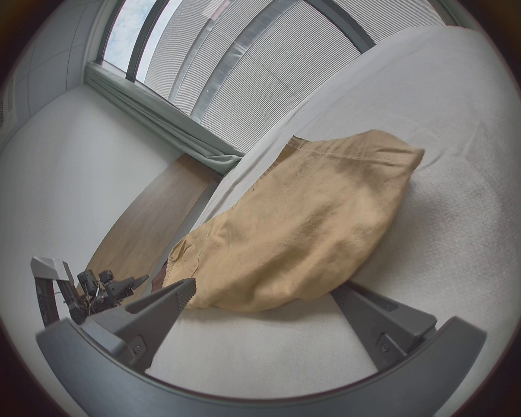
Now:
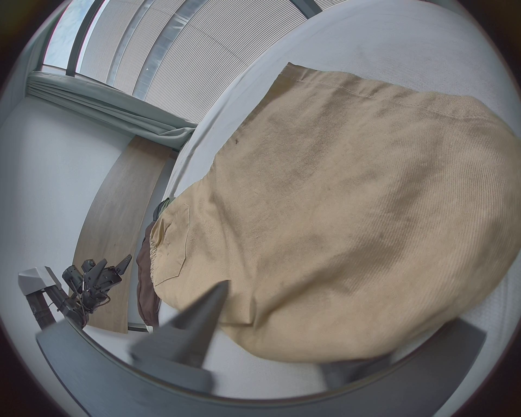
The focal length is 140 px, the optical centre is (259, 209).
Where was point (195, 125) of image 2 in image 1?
[242, 154]
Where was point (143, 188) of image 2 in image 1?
[181, 205]
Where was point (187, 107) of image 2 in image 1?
[238, 136]
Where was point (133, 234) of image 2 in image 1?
[160, 248]
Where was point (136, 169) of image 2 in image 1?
[178, 185]
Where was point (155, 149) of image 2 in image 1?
[200, 170]
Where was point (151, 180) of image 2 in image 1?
[190, 199]
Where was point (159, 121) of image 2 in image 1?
[209, 144]
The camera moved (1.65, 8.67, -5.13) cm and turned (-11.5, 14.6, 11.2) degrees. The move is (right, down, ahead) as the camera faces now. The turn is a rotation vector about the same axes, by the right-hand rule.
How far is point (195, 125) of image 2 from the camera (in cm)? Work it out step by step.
In image 1: (242, 154)
Lens distortion: too large to triangulate
Depth: about 102.5 cm
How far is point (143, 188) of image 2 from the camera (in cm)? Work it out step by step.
In image 1: (181, 205)
Lens distortion: too large to triangulate
Depth: about 87.3 cm
